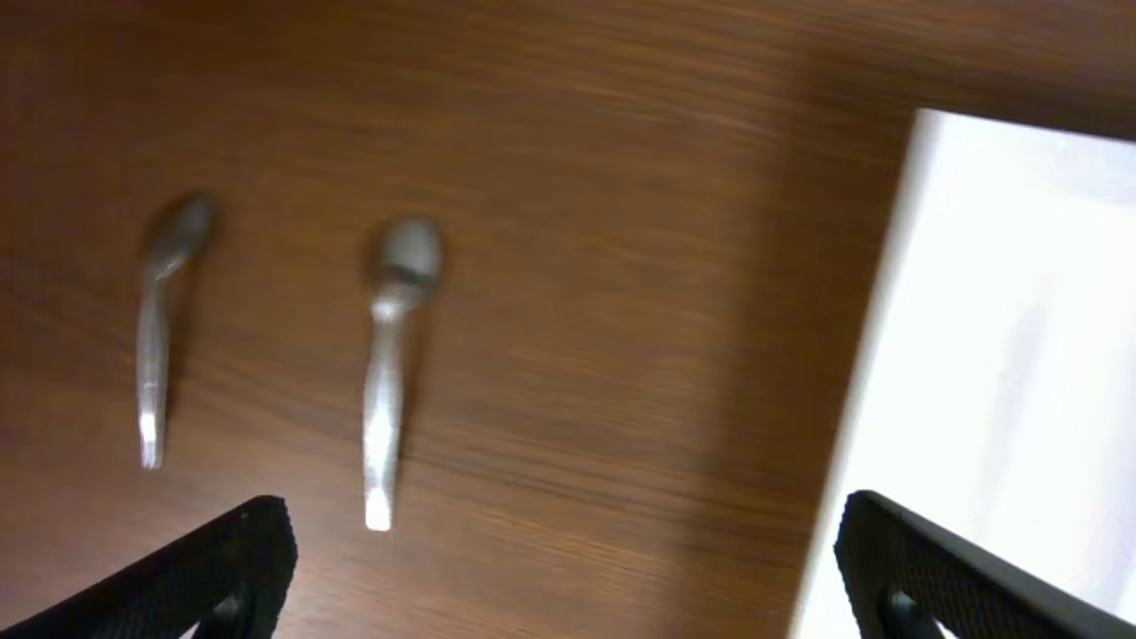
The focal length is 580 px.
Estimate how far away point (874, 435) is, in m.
0.228
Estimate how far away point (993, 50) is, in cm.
21.7
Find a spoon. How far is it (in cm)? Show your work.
Pixel: (412, 245)
Opposite edges: (365, 492), (418, 218)
Size in pixels = √((418 − 365)² + (492 − 218)²) = 279 px
Physical size ≈ 12.4 cm
Depth = focal length × physical size / size in pixels = 580 × 12.4 / 279 = 25.8 cm
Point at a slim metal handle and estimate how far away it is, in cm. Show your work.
Pixel: (151, 316)
Opposite edges: (152, 277), (152, 467)
Size in pixels = 467 − 277 = 190 px
Physical size ≈ 9.0 cm
Depth = focal length × physical size / size in pixels = 580 × 9.0 / 190 = 27.5 cm
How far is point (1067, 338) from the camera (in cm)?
21.1
